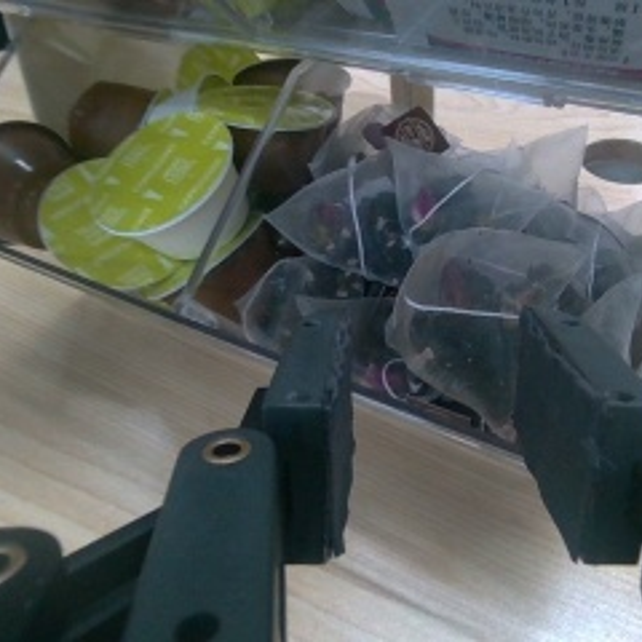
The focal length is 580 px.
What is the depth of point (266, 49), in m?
0.17
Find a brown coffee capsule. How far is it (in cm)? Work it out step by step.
Position in the image: (111, 108)
Edge pixels: (73, 143), (137, 86)
Span in pixels = √((137 − 73)² + (143 − 86)²) = 86 px
Physical span ≈ 3.6 cm
Distance from the camera = focal length × physical span / span in pixels = 580 × 3.6 / 86 = 24.3 cm
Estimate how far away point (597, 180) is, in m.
0.33
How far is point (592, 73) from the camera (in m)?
0.13
